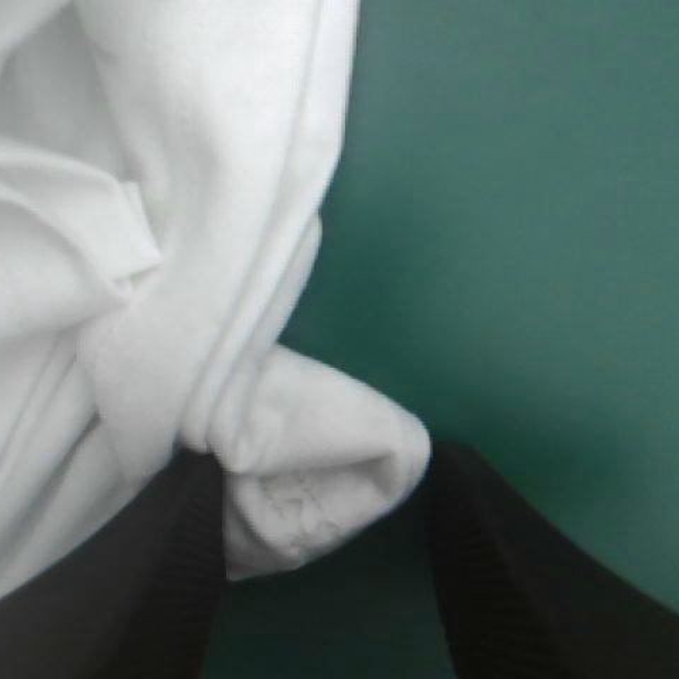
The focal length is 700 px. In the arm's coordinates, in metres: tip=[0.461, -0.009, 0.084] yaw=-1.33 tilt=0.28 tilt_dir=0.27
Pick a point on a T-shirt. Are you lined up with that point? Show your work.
T-shirt: pixel (323, 468)
Spot straight below the gripper: (328, 490)
Offset right in the image ≈ -0.002 m
Offset up in the image ≈ 0.006 m
Image right, in the arm's axes = (cos(yaw), sin(yaw)) = (cos(-1.33), sin(-1.33)) = (0.238, -0.971)
Image up, in the arm's axes = (-sin(yaw), cos(yaw)) = (0.971, 0.238)
Move = offset right * image right + offset up * image up = -0.002 * (0.238, -0.971) + 0.006 * (0.971, 0.238) = (0.005, 0.003) m
Target = tip + move = (0.461, -0.009) + (0.005, 0.003) = (0.466, -0.006) m
Length of the move = sqrt(0.005^2 + 0.003^2) = 0.006 m
Lined up (within 0.02 m)? 0.006 < 0.02, so yes
